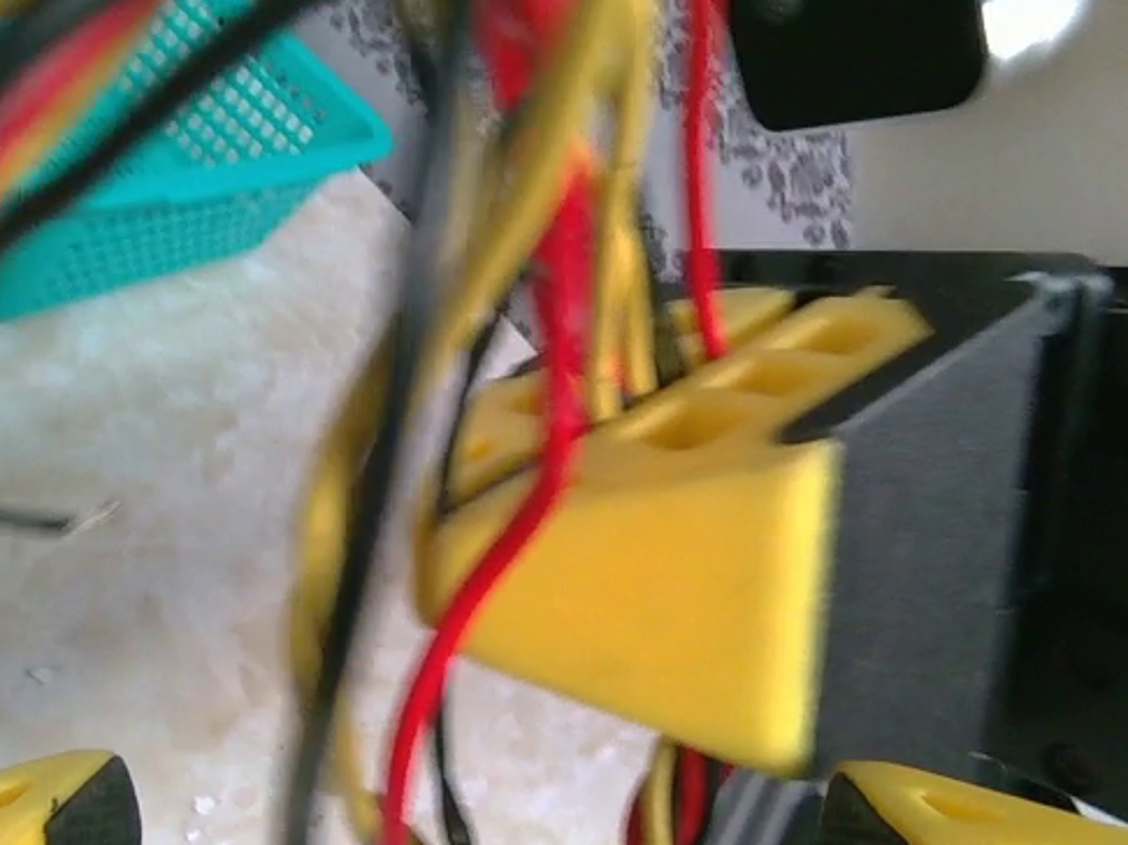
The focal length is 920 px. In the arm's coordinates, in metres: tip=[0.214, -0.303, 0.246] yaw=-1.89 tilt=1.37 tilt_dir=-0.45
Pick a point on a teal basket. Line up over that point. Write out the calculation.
Teal basket: at (223, 172)
Spot straight below the gripper: below the picture
Offset right in the picture ≈ -0.056 m
Offset up in the picture ≈ 0.331 m
Picture right, in the arm's axes = (cos(yaw), sin(yaw)) = (cos(-1.89), sin(-1.89)) = (-0.314, -0.949)
Picture up, in the arm's axes = (-sin(yaw), cos(yaw)) = (0.949, -0.314)
Move = offset right * picture right + offset up * picture up = -0.056 * (-0.314, -0.949) + 0.331 * (0.949, -0.314) = (0.332, -0.051) m
Goal = tip + move = (0.214, -0.303) + (0.332, -0.051) = (0.546, -0.354) m
Length of the move = sqrt(0.332^2 + (-0.051)^2) = 0.336 m
Lined up before moving (within 0.02 m)? 0.336 >= 0.02, so no
